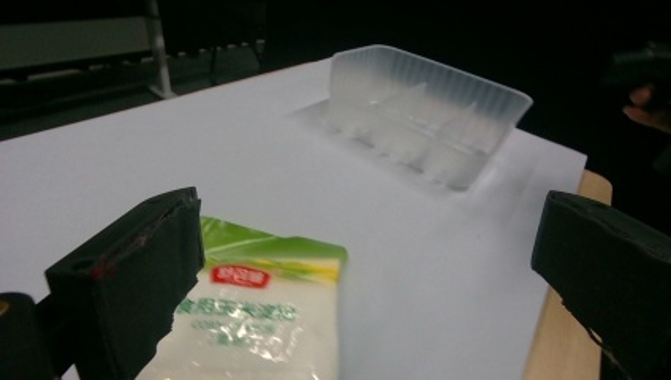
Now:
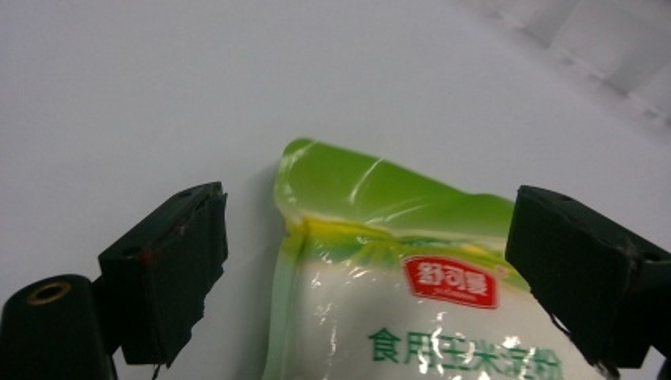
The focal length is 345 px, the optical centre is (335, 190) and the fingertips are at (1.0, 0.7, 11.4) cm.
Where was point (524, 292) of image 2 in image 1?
[288, 281]
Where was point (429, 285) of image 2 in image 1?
[223, 278]
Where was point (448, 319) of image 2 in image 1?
[229, 293]
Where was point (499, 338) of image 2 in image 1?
[260, 301]
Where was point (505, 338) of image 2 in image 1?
[264, 301]
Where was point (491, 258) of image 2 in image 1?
[271, 265]
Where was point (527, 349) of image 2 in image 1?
[276, 306]
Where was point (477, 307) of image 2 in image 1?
[251, 288]
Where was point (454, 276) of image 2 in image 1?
[241, 273]
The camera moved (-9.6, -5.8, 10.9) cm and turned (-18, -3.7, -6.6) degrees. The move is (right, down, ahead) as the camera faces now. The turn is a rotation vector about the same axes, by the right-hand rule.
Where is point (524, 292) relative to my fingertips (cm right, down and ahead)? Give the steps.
Same point in image 1: (288, 281)
Lens distortion: small
Without the rotation = (288, 281) rotated by (18, 3.7, 6.6) degrees = (308, 166)
Shift in x = 308 − 524 = -216 px
Pixels from centre = 308 − 335 = -27 px
Depth = (focal length × move right − pixels from centre × move ahead) ÷ shift = (345 × (-9.6) − (-27) × 10.9) ÷ (-216) = (-3312 − (-294.3)) ÷ (-216) = -3017.7 ÷ (-216) = 14.0 cm
Right of the camera = (x − centre x) × depth ÷ focal length = (524 − 335) × 14.0 ÷ 345 = 7.7 cm
Down from the camera = (y − centre y) × depth ÷ focal length = (292 − 190) × 14.0 ÷ 345 = 4.1 cm
Offset = (right, down, depth) − fingertips = (7.7, 4.1, 14.0) − (1.0, 0.7, 11.4) = (6.7, 3.4, 2.6) cm
Would closing now pinch that exact spot? no
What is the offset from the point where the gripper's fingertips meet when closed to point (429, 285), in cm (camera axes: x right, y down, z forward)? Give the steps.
Same point in image 1: (223, 278)
Lens distortion: small
Without the rotation = (223, 278) rotated by (18, 3.7, 6.6) degrees = (247, 156)
Shift in x = 247 − 429 = -182 px
Pixels from centre = 247 − 335 = -88 px
Depth = (focal length × move right − pixels from centre × move ahead) ÷ shift = (345 × (-9.6) − (-88) × 10.9) ÷ (-182) = (-3312 − (-959.2)) ÷ (-182) = -2352.8 ÷ (-182) = 12.9 cm
Right of the camera = (x − centre x) × depth ÷ focal length = (429 − 335) × 12.9 ÷ 345 = 3.5 cm
Down from the camera = (y − centre y) × depth ÷ focal length = (285 − 190) × 12.9 ÷ 345 = 3.6 cm
Offset = (right, down, depth) − fingertips = (3.5, 3.6, 12.9) − (1.0, 0.7, 11.4) = (2.5, 2.9, 1.5) cm
Would closing now pinch that exact spot? no
